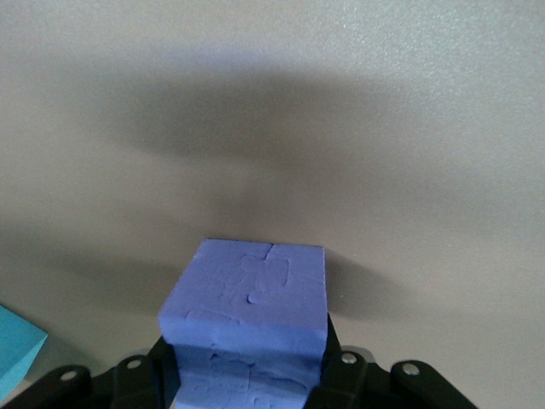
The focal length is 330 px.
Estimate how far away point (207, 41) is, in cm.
13.5
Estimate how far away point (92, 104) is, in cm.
15.2
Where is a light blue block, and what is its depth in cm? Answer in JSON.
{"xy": [21, 338], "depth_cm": 20.8}
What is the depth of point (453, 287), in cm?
15.9
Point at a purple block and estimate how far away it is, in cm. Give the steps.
Location: (243, 317)
Edge pixels: (159, 323), (326, 323)
Apparent size = 326 - 159 = 167 px
Real size: about 6.1 cm
Depth = focal length * real size / apparent size = 330 * 6.1 / 167 = 12.1 cm
